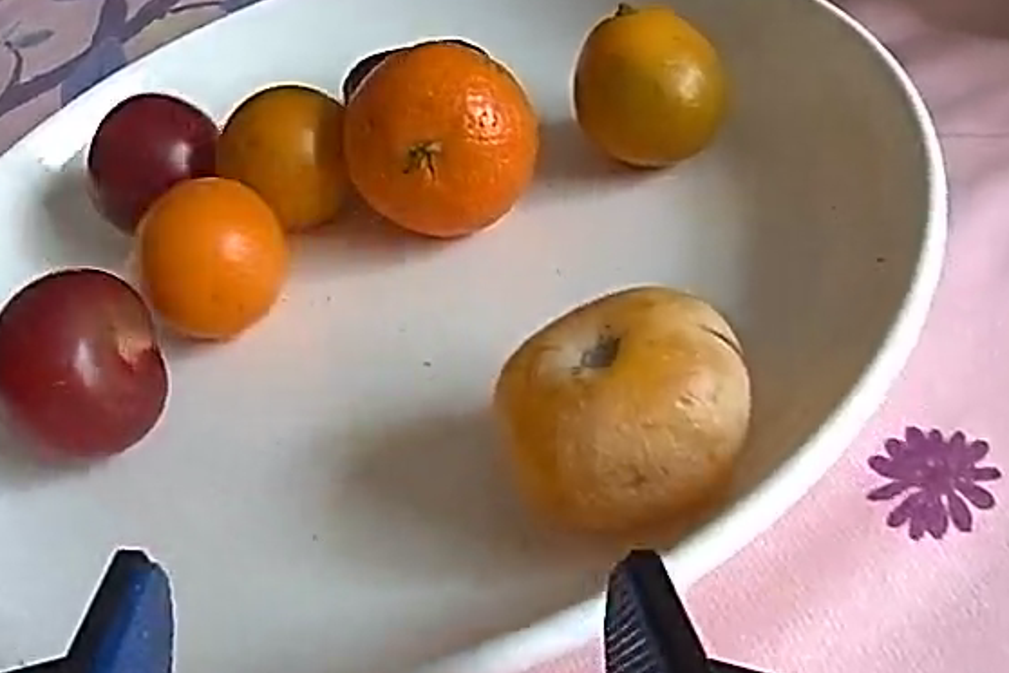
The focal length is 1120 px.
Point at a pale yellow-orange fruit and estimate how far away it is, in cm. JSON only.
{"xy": [617, 407], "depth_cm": 17.1}
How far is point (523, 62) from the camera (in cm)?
31.1
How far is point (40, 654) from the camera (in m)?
0.179
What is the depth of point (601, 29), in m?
0.255
